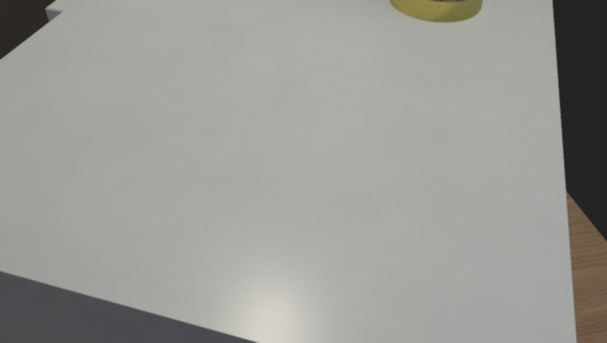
Depth estimate for point (206,133), please. [cm] Round it. Answer in a sentence.

It's about 29 cm away.

What's the straight distance from point (225,28) over to point (316,256), in cm? Round it. Tell me briefly.

Around 20 cm.

Give an estimate of the distance between point (206,133) and point (285,49). [cm] Round it. Answer in a sentence.

The distance is about 9 cm.

From the camera, how far is point (225,28), in cm? Round it. Tell me briefly.

Roughly 37 cm.

Point (578,279) and point (285,49): which of them is farther from the lens? Answer in a sentence.

I think point (578,279).

